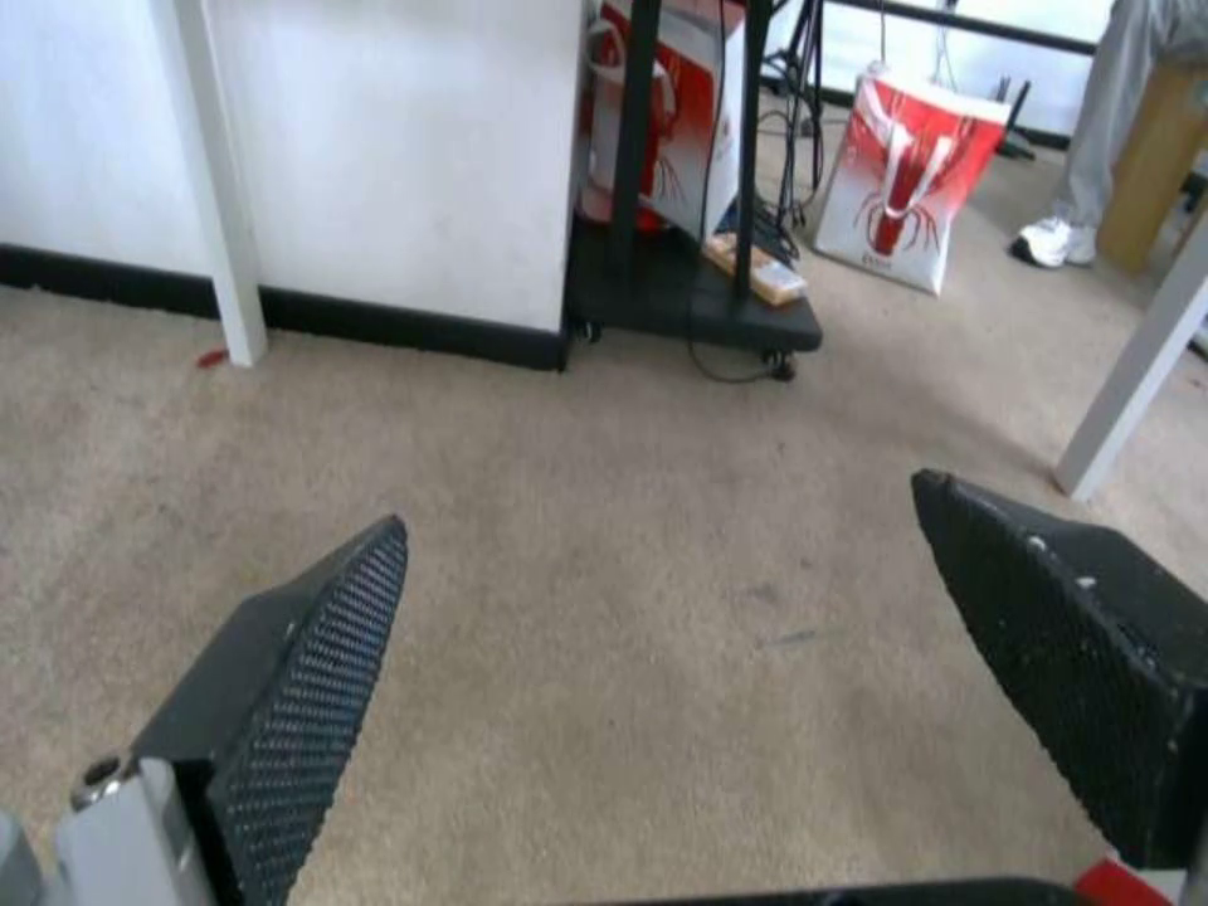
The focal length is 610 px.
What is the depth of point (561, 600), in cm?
63.4
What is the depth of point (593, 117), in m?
1.024
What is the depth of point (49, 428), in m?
0.685
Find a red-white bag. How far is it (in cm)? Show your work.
Pixel: (920, 142)
Endpoints: (836, 155), (965, 197)
Apparent span = √((965 - 836)² + (197 - 155)²) = 136 px
Real span ≈ 26.6 cm
Depth = focal length × real span / apparent span = 610 × 26.6 / 136 = 119.3 cm
